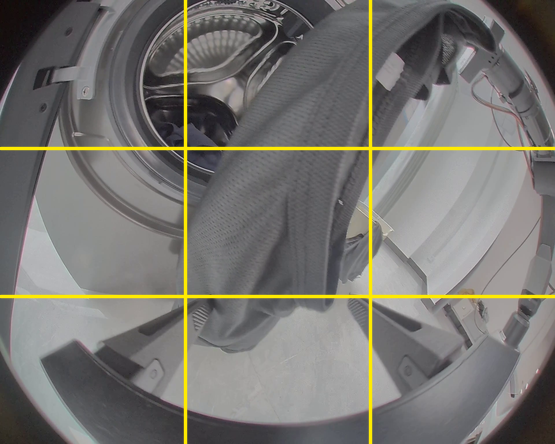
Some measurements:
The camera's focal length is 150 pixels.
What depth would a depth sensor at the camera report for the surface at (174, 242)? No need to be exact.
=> 212 mm
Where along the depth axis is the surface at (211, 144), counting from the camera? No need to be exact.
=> 239 mm
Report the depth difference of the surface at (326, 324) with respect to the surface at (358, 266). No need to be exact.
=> -87 mm
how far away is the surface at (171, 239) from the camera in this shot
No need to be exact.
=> 206 mm
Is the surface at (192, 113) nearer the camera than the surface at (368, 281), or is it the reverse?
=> the surface at (192, 113)
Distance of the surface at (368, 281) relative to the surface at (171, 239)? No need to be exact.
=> 1100 mm
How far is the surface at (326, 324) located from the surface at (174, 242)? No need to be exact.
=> 549 mm
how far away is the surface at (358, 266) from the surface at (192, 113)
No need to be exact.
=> 772 mm
